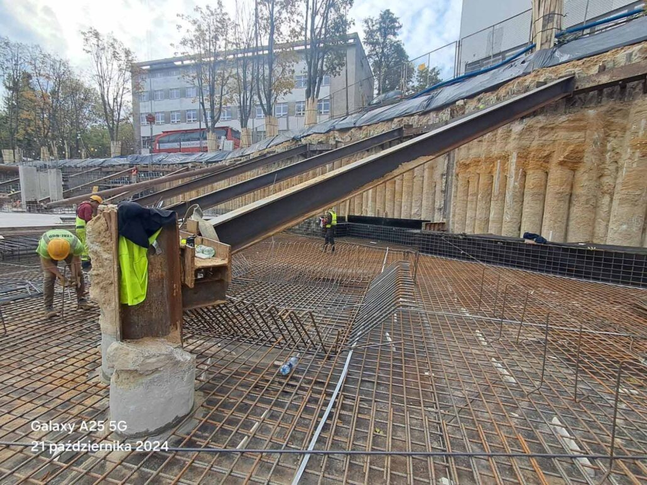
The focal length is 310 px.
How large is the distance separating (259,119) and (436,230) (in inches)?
1567

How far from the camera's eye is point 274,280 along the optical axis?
713cm

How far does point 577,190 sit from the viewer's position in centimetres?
718

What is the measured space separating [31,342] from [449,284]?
7.00m

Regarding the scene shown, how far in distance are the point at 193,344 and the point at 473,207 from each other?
27.8 ft

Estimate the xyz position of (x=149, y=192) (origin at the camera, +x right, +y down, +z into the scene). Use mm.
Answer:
(-12999, -3761, 23219)

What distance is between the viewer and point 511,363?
3584mm

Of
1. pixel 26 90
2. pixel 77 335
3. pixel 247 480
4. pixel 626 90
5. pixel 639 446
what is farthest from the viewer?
pixel 26 90

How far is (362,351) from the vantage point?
12.9 ft

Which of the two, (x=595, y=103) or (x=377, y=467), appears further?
(x=595, y=103)

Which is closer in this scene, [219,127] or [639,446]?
[639,446]

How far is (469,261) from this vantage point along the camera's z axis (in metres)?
8.83

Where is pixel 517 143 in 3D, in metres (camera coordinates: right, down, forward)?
(5.08, -2.59, 8.13)

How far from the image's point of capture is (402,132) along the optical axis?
10.6 meters

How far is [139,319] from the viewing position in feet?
8.07

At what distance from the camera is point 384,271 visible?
7609mm

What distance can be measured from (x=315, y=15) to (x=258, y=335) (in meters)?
28.7

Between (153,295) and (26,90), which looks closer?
(153,295)

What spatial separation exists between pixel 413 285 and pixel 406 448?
14.3ft

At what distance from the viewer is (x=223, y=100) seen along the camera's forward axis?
36.0 meters

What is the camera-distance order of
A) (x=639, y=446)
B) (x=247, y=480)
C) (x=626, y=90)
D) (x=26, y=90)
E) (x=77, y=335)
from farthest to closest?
(x=26, y=90) > (x=626, y=90) > (x=77, y=335) > (x=639, y=446) > (x=247, y=480)

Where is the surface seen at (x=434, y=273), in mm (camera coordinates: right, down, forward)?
(2739, 760, 7664)

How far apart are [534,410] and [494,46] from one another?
23.8 meters
